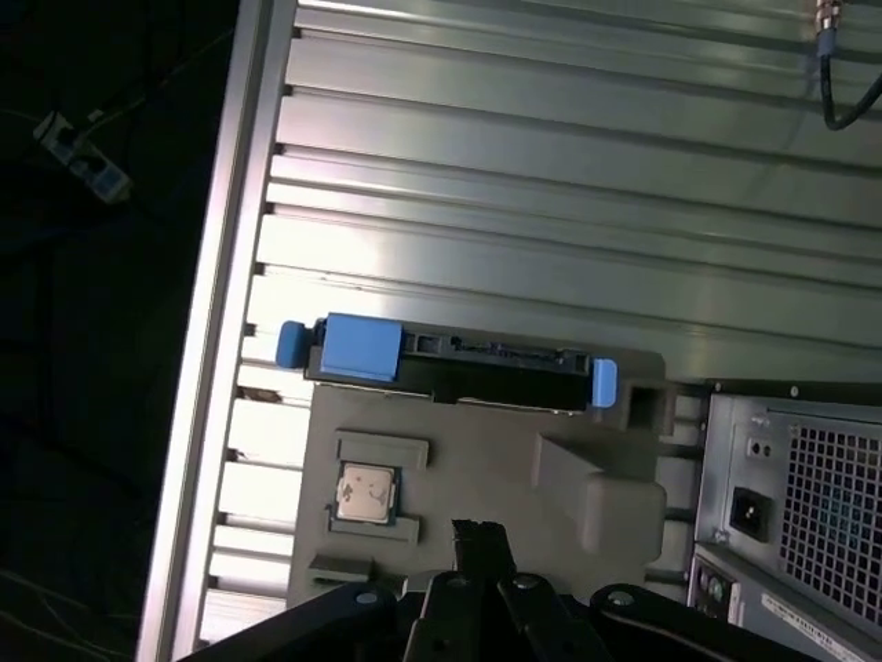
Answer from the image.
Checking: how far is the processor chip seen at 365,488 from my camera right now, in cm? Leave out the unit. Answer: 32.4
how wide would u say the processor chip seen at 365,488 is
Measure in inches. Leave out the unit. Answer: 1.3
